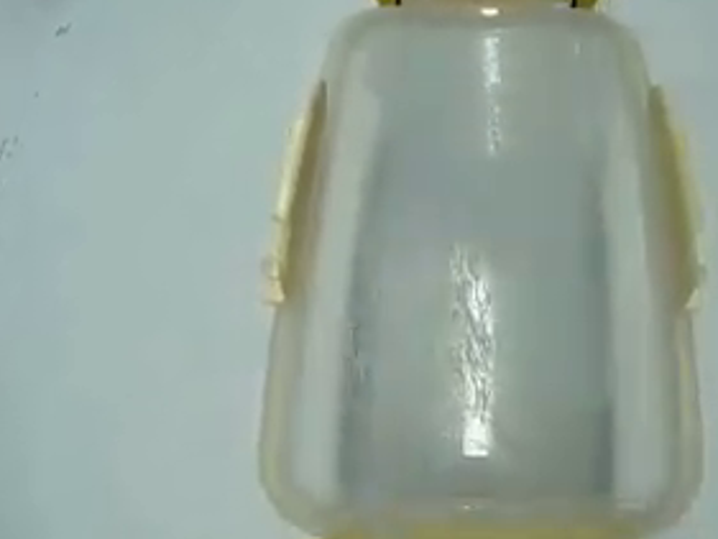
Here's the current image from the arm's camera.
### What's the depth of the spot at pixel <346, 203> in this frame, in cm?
The depth is 19.2 cm.

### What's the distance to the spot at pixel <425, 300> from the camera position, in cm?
I'd estimate 17.5 cm.

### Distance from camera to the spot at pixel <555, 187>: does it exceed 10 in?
No.

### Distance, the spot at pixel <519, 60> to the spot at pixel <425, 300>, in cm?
About 9.8 cm apart.

